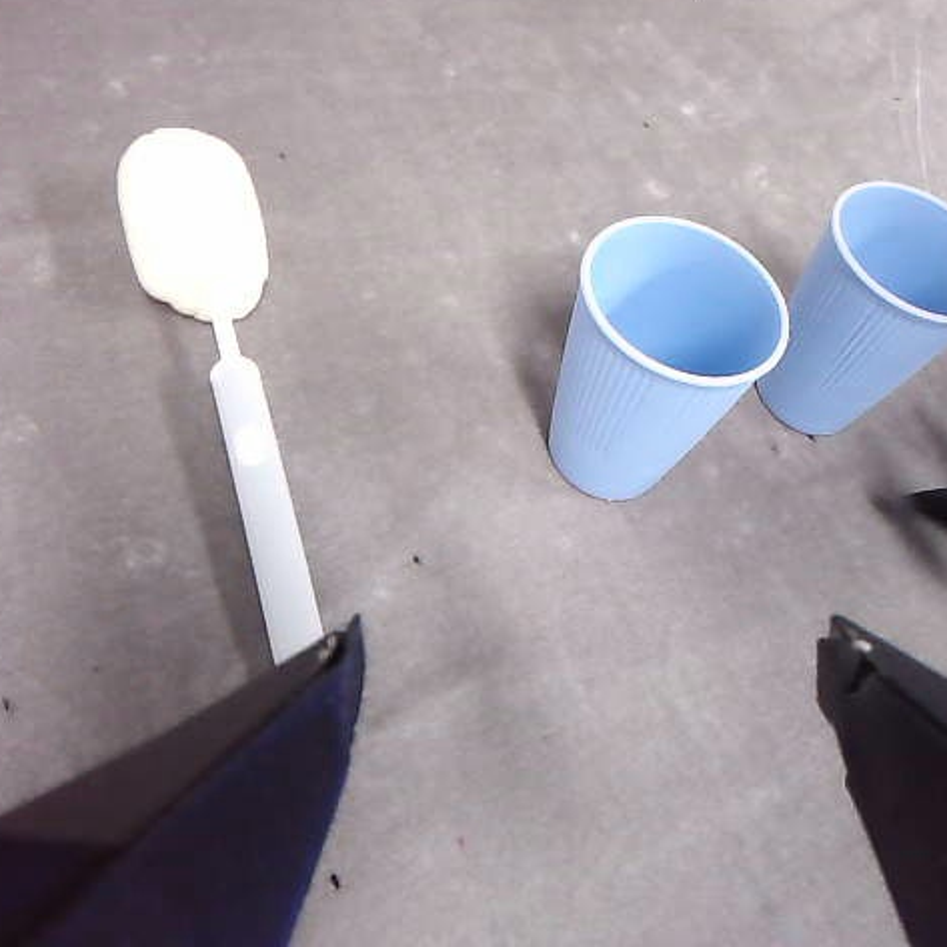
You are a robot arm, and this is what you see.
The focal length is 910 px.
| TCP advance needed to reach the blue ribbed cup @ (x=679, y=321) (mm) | 281 |
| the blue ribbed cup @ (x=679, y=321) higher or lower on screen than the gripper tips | higher |
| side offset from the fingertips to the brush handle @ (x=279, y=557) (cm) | left: 12 |
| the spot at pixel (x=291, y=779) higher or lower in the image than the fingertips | lower |
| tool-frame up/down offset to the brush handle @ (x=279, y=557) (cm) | down: 8 |
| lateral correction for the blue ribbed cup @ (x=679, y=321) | right |
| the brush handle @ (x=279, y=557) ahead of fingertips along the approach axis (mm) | 189 |
